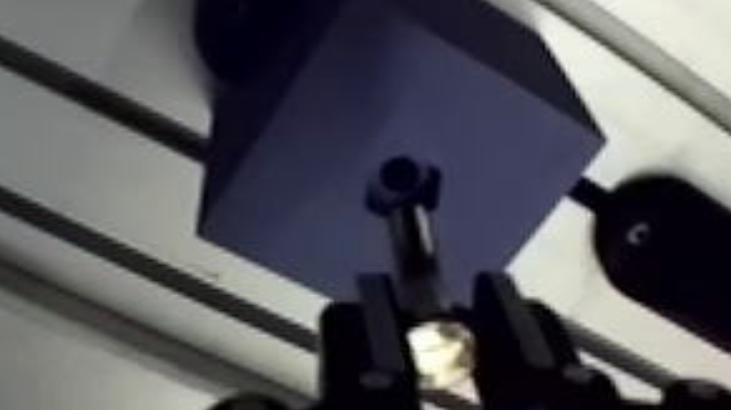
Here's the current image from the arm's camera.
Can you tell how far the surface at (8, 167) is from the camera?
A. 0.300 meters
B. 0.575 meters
A
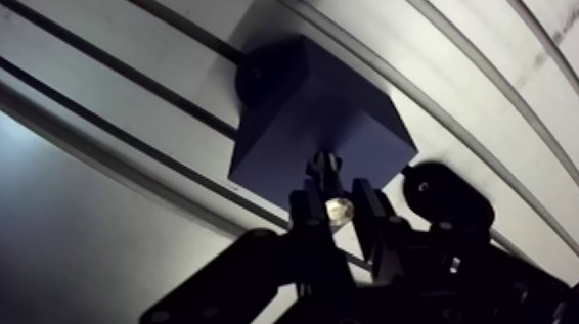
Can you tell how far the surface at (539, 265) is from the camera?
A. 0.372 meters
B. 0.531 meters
A
